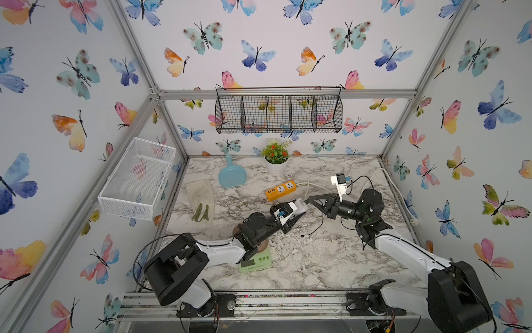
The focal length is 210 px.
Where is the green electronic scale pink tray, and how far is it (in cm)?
(262, 260), 84.0 cm
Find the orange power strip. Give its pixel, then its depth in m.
(289, 186), 1.058 m
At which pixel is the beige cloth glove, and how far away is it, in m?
(199, 192), 1.064 m
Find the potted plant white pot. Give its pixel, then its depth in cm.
(275, 169), 110.3 cm
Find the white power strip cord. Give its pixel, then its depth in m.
(415, 222), 0.976 m
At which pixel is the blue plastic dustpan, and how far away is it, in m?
(231, 176), 1.131 m
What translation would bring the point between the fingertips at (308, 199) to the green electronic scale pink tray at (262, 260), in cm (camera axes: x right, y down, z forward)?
-17.0, 25.6, 10.4
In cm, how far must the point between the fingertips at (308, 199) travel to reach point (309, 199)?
0.4
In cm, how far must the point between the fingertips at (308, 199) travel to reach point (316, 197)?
2.8
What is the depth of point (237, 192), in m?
1.072
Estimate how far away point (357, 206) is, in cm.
66.3
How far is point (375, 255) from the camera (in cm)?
87.0
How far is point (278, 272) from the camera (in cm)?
83.1
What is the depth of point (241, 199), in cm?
104.6
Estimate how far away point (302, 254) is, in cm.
87.5
